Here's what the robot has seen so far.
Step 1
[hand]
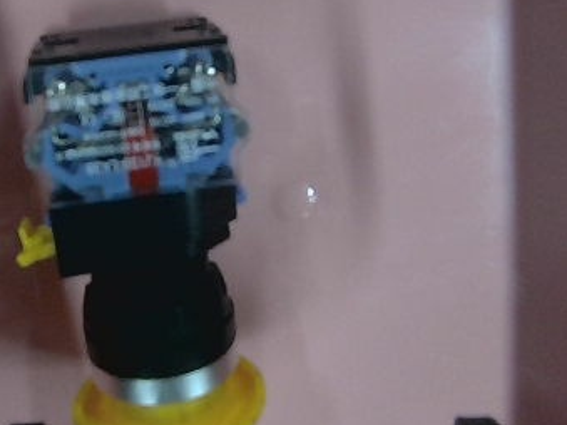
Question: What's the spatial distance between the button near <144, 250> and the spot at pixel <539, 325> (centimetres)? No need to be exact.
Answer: It comes to 11 cm.

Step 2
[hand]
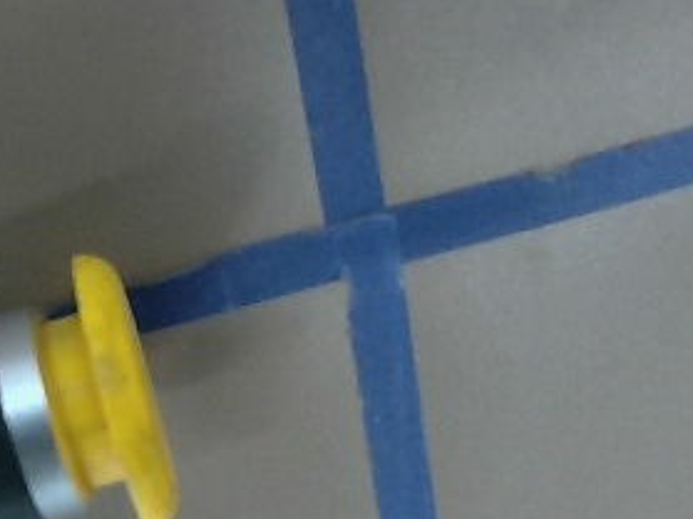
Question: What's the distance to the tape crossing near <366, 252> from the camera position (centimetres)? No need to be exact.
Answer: The tape crossing near <366, 252> sits about 18 cm away.

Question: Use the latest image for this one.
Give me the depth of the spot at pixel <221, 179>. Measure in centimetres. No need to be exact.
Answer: I'd say 17 cm.

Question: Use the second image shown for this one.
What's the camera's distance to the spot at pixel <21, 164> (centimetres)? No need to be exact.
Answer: That's 16 cm.

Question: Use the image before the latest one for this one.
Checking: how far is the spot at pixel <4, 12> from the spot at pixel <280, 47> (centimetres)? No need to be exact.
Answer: Around 5 cm.

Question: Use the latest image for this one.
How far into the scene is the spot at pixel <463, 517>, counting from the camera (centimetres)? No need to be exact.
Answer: It's roughly 21 cm from the lens.

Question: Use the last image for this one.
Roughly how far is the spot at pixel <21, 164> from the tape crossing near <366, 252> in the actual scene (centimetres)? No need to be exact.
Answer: It comes to 5 cm.

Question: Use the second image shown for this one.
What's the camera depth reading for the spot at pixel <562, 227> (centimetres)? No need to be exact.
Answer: About 19 cm.

